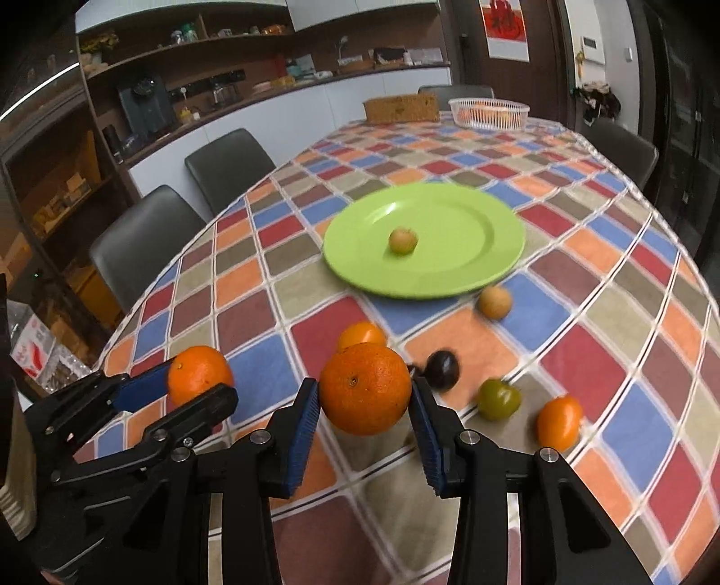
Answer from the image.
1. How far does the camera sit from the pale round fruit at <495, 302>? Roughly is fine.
I'd estimate 0.19m.
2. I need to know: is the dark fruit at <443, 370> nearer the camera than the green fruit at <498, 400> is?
No.
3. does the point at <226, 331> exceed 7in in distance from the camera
Yes.
